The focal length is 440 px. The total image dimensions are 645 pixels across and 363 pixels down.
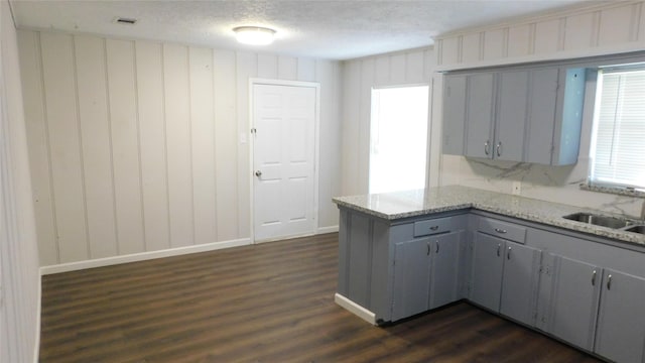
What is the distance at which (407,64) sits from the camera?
16.6 feet

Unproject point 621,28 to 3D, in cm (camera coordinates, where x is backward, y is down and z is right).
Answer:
(-302, -105, 206)

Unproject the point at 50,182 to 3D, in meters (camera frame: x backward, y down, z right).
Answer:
(-4.34, 0.00, -2.69)

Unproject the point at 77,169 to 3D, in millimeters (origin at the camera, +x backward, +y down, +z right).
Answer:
(-4465, -118, -2502)

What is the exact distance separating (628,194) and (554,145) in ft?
1.97

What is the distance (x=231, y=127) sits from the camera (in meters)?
5.29

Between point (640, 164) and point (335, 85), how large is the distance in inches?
148

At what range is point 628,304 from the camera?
272 cm

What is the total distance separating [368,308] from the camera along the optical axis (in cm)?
349

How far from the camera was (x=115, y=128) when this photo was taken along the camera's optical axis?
462 cm

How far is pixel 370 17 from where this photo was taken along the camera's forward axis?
3.50 m

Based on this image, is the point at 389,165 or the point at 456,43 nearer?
the point at 456,43

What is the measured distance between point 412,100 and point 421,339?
2947 mm

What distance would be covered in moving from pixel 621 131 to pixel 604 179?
38 centimetres

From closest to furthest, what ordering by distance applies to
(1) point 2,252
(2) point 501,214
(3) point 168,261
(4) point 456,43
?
(1) point 2,252 → (2) point 501,214 → (4) point 456,43 → (3) point 168,261

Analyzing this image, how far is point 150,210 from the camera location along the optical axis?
491 cm

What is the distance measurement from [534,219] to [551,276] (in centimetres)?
42

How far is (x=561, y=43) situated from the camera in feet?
11.0

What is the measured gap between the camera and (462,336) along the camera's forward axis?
128 inches

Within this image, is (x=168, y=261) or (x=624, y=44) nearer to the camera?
(x=624, y=44)

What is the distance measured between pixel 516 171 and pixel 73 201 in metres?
4.32

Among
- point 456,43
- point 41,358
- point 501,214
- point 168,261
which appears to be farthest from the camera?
point 168,261

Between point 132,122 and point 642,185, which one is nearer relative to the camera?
point 642,185
